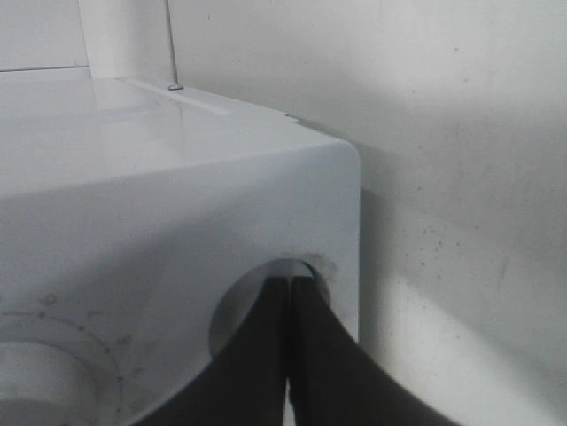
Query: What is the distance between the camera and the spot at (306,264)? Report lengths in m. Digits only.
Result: 0.118
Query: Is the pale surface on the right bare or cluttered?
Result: Bare, with nothing on it
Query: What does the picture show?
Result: A close-up of a pale, box-like object with a round recess in its front, beside a plain light surface, with dark gripper parts at the bottom.
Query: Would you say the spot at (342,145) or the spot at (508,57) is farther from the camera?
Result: spot at (342,145)
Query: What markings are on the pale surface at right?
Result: It has small dark specks scattered over it.
